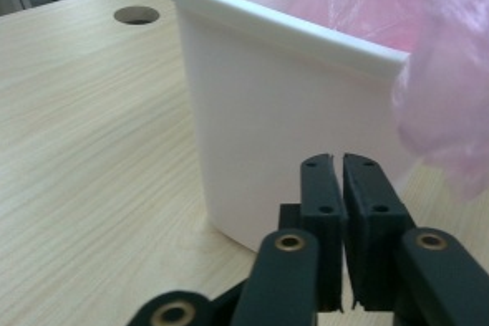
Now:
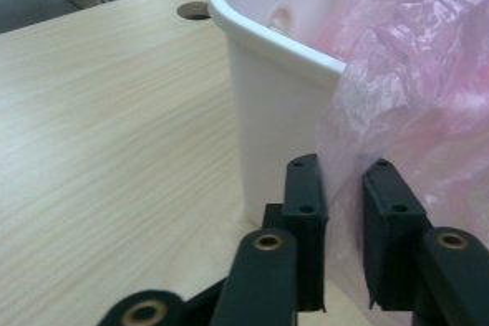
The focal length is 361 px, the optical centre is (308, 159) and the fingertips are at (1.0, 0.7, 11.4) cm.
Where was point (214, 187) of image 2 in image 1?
[171, 198]
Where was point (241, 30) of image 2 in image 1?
out of view
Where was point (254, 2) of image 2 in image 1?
out of view
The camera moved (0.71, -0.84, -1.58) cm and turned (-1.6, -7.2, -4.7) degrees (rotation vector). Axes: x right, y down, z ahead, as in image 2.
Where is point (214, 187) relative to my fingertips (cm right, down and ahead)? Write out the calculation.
Same point in image 1: (171, 198)
Lens distortion: small
Corrected for the turn = (171, 198) rotated by (1.6, 7.2, 4.7) degrees = (219, 177)
Disparity in y = 177 - 187 = -10 px
Pixels from centre = 177 - 159 = 18 px
Depth = (focal length · move down - pixels from centre · move ahead) / disparity = (361 · (-0.84) - 18 · (-1.58)) / (-10) = (-303.24 - (-28.44)) / (-10) = -274.8 / (-10) = 27.5 cm
Right of the camera = (x - centre x) · depth / focal length = (214 - 308) · 27.5 / 361 = -7.2 cm
Down from the camera = (y - centre y) · depth / focal length = (187 - 159) · 27.5 / 361 = 2.1 cm
Offset = (right, down, depth) - fingertips = (-7.2, 2.1, 27.5) - (1.0, 0.7, 11.4) = (-8.2, 1.4, 16.1) cm
Between the fingers? no
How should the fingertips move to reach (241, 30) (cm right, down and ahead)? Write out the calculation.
Same point in image 1: out of view, so can't triangulate
Depth ≈ 12.3 cm
Right of the camera = (x - centre x) · depth / focal length = (241 - 308) · 12.3 / 361 = -2.3 cm
Down from the camera = (y - centre y) · depth / focal length = (30 - 159) · 12.3 / 361 = -4.4 cm
Offset = (right, down, depth) - fingertips = (-2.3, -4.4, 12.3) - (1.0, 0.7, 11.4) = (-3.3, -5.1, 0.9) cm
Between the fingers? no
